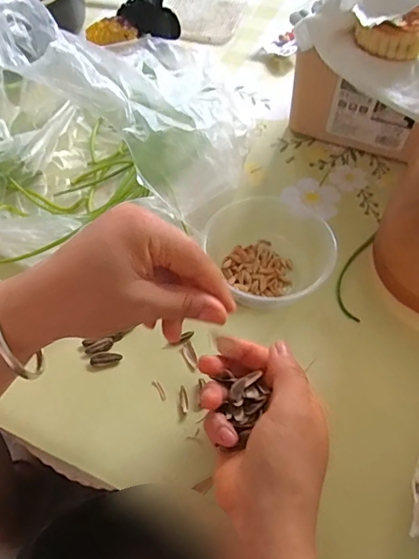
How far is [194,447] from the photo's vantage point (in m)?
0.332

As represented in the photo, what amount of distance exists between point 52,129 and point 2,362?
0.307 m

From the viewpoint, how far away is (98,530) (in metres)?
0.509

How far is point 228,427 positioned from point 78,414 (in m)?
0.128

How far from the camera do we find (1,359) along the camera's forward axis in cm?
26.8

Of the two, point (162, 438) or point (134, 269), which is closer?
point (134, 269)

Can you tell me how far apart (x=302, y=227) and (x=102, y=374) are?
0.748 ft

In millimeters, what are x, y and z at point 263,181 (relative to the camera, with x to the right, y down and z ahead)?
(56, -101, 488)

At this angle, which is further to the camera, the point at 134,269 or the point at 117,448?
the point at 117,448

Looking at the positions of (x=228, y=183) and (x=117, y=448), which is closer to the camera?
(x=117, y=448)

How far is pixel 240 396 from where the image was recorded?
30.4 centimetres

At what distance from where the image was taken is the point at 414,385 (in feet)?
1.180

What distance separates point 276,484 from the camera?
239mm

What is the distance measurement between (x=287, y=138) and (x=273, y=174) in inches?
2.30

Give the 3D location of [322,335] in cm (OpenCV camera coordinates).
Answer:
(9.5, 4.8, 38.7)

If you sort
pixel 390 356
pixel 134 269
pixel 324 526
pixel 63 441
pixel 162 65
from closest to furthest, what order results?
pixel 134 269 < pixel 324 526 < pixel 63 441 < pixel 390 356 < pixel 162 65

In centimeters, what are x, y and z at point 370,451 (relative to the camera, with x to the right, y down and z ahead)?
(12.0, 12.9, 33.7)

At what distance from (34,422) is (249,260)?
0.747 feet

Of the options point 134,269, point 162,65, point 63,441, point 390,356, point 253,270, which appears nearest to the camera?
point 134,269

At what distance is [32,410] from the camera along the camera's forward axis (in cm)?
34.7

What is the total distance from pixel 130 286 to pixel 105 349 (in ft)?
0.472

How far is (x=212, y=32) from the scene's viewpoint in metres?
0.641

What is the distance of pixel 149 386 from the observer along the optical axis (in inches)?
14.13
